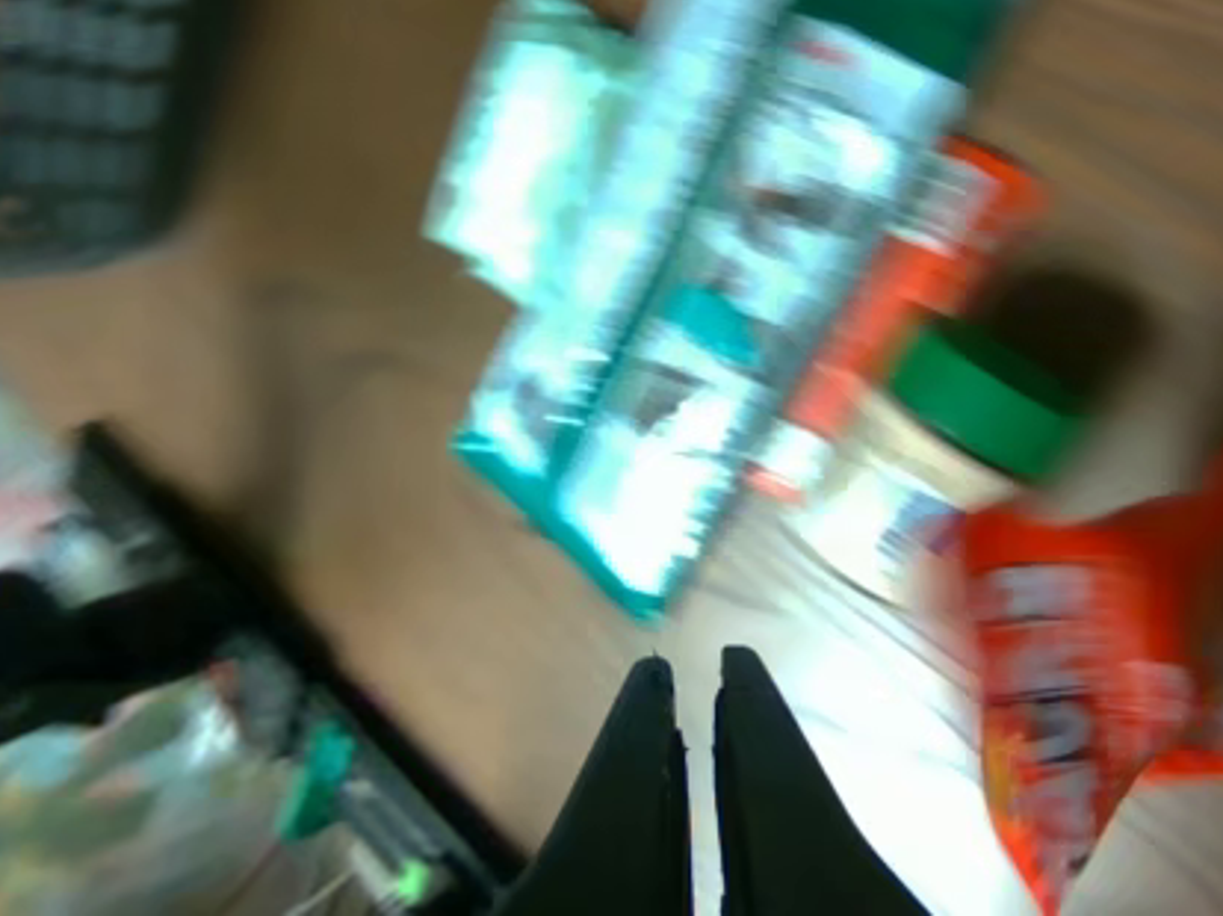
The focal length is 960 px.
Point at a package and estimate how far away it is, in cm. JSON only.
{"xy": [973, 208], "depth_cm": 34.0}
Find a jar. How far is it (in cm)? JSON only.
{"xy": [961, 429], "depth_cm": 28.9}
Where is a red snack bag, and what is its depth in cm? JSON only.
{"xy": [1132, 604], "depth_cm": 21.9}
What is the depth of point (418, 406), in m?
0.518
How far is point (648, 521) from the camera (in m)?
0.418
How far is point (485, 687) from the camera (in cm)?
50.2
